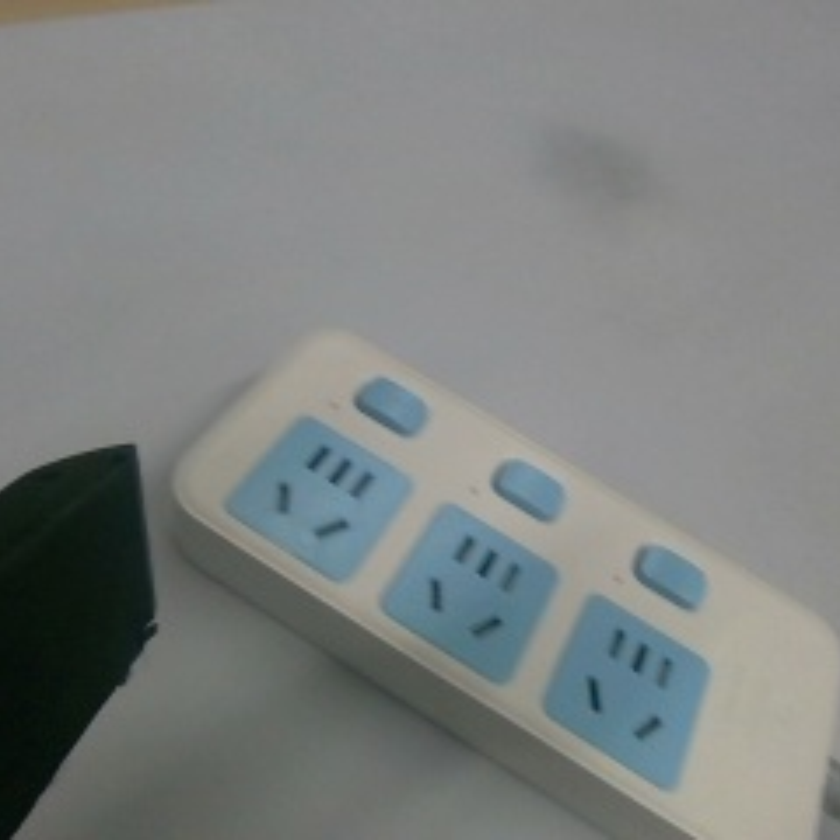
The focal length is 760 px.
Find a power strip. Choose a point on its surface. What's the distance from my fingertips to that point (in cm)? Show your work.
Where the fingertips would meet: pixel (513, 470), depth ≈ 11.4 cm
Power strip: pixel (502, 586), depth ≈ 18.1 cm
Forward = object depth − fingertip depth = 18.1 − 11.4 = 6.7 cm
Right of the fingertips ≈ 0.3 cm
Down from the fingertips ≈ 3.2 cm
Distance = √(forward² + right² + down²) = √(6.7² + 0.3² + 3.2²) = 7.4 cm
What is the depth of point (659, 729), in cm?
17.0
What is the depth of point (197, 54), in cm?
31.5
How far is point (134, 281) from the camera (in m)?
0.241
